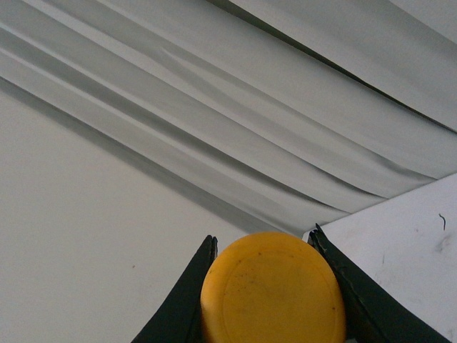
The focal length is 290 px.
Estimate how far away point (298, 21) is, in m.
0.331
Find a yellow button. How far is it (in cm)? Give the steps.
Pixel: (270, 291)
Edge pixels: (203, 287), (338, 287)
Size in the image = 338 − 203 = 135 px
Actual size ≈ 3.4 cm
Distance from the camera = focal length × actual size / size in the image = 290 × 3.4 / 135 = 7.3 cm
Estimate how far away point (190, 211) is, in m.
0.840
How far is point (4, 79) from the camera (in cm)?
76.3
